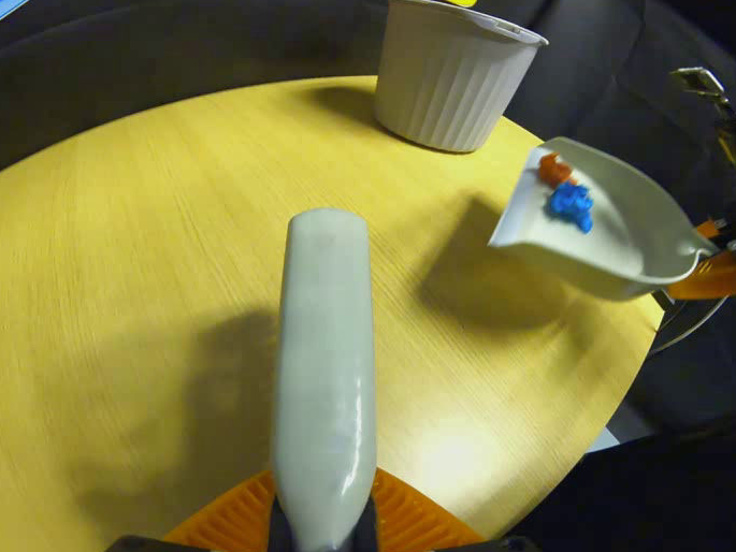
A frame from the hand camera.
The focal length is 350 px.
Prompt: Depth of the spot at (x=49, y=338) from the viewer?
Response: About 186 mm.

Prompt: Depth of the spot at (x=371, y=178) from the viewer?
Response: About 365 mm.

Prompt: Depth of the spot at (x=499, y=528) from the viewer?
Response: About 175 mm.

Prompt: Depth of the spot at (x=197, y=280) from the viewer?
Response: About 248 mm.

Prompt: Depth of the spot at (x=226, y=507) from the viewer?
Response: About 81 mm.

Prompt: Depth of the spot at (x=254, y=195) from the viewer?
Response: About 316 mm.

